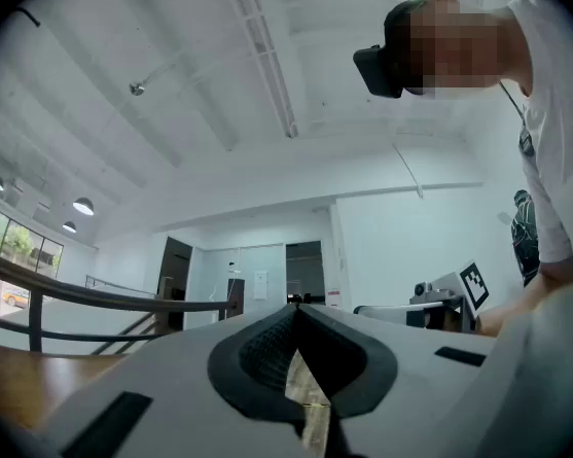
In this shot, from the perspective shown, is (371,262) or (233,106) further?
(233,106)

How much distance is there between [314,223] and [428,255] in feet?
10.278

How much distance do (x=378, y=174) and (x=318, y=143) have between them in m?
1.189

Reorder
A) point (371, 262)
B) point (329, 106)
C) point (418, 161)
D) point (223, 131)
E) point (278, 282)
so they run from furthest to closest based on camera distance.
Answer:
1. point (278, 282)
2. point (223, 131)
3. point (329, 106)
4. point (418, 161)
5. point (371, 262)

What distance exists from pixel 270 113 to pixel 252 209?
1824 millimetres

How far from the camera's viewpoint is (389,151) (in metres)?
2.098

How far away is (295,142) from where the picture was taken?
267.8 centimetres

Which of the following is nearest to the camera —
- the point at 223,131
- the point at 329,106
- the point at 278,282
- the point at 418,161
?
the point at 418,161

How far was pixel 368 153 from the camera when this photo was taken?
7.139 ft

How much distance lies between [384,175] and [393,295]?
5.360 ft

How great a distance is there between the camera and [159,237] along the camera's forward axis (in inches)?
135.48

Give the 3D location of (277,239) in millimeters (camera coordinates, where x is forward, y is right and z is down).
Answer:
(4474, -269, 297)

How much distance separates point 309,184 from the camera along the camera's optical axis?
2202 millimetres

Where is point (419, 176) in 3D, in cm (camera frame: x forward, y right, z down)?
(179.0, 194.6, -79.0)

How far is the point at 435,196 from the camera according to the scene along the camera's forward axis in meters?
1.673

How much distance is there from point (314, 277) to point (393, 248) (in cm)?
339.0

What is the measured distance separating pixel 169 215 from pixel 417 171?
4570 mm

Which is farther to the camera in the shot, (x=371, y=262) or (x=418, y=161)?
(x=418, y=161)

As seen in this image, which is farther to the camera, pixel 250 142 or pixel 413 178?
pixel 250 142

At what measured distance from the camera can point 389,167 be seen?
1.981m

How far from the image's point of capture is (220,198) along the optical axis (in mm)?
2564

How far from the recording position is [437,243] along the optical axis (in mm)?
1459

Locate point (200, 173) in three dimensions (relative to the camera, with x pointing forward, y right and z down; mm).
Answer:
(3086, -1891, -1211)
